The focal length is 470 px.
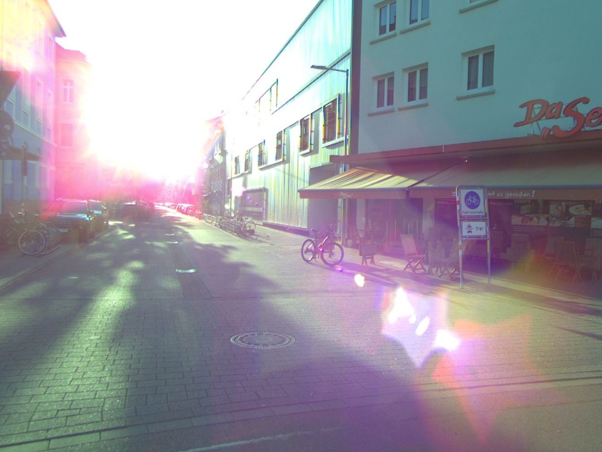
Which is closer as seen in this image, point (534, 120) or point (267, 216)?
point (534, 120)

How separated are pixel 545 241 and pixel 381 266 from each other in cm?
468

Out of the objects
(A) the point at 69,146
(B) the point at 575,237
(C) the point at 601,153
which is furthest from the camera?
(A) the point at 69,146

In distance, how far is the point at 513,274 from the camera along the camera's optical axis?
11970 millimetres

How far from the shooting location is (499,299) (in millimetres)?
8712

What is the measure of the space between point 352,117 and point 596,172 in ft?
35.0

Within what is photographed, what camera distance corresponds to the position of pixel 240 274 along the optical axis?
11.2m

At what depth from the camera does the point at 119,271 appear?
11.0m

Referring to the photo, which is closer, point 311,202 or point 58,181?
point 311,202

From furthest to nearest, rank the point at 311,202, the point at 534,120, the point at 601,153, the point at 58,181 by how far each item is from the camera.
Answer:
the point at 58,181 → the point at 311,202 → the point at 534,120 → the point at 601,153

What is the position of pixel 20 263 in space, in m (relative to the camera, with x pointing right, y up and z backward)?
(-6.80, -0.88, -10.99)

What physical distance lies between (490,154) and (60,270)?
13.2m

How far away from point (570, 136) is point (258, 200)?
27687 mm

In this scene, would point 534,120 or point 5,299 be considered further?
point 534,120

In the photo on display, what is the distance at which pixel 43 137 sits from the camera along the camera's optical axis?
26.9 meters

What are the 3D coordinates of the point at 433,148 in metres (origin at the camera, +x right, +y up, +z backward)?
(4.15, 2.36, -14.90)

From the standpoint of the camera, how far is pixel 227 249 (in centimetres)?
1782

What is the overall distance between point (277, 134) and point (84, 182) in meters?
22.8

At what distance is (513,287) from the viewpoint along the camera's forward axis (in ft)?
33.0

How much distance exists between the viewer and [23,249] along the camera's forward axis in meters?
12.3

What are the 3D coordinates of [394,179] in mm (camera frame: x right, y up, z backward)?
(2924, 1412, -14846)

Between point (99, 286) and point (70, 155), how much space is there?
110ft

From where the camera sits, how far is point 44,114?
89.9 ft
